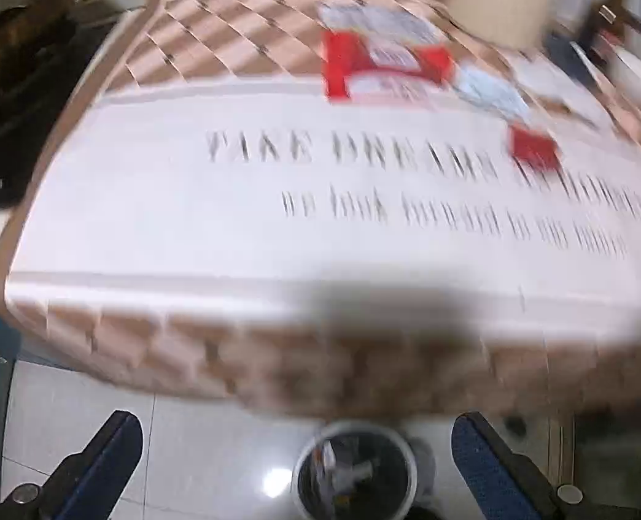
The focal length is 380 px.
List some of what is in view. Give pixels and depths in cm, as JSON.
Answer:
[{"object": "round white trash bin", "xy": [354, 485], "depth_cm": 74.7}, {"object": "red wrappers", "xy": [380, 65], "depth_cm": 40.2}, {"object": "pale tiled floor", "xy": [201, 476], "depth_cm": 84.4}]

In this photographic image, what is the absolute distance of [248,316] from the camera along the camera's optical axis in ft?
0.845

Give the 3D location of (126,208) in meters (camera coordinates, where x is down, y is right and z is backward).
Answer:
(-0.048, -0.164, -0.291)

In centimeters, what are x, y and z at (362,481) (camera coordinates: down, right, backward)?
(50.3, 10.4, -75.5)

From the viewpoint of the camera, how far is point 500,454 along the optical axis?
8.7 cm

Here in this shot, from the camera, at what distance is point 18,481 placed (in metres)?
0.761

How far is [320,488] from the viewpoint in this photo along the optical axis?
733 millimetres

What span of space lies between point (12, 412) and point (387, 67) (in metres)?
1.398

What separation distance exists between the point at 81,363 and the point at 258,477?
2.154 ft

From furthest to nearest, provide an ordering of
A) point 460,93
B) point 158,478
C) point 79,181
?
point 158,478 > point 460,93 > point 79,181

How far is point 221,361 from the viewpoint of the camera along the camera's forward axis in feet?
1.056

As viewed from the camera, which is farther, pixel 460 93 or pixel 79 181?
pixel 460 93

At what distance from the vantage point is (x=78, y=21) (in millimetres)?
514

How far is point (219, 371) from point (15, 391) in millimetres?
1130

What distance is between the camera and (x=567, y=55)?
0.482m

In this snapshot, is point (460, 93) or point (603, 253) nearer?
point (603, 253)

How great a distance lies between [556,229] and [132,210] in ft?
1.209

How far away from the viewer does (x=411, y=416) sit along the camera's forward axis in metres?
0.501
